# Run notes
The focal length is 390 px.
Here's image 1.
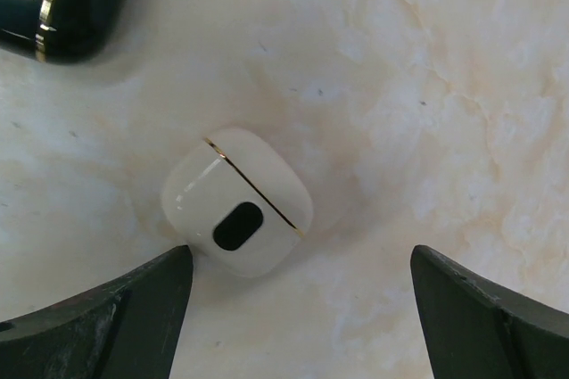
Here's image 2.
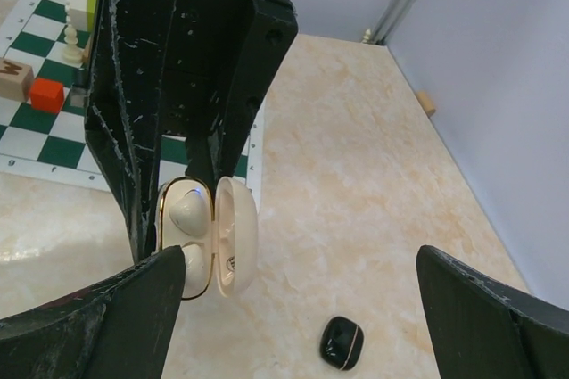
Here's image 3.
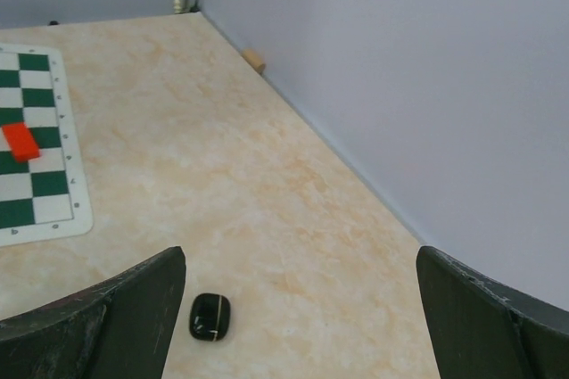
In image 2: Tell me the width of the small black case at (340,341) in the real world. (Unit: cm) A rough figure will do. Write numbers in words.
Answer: Four centimetres.
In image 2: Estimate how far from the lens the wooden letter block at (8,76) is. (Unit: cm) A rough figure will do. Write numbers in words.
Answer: Forty centimetres.
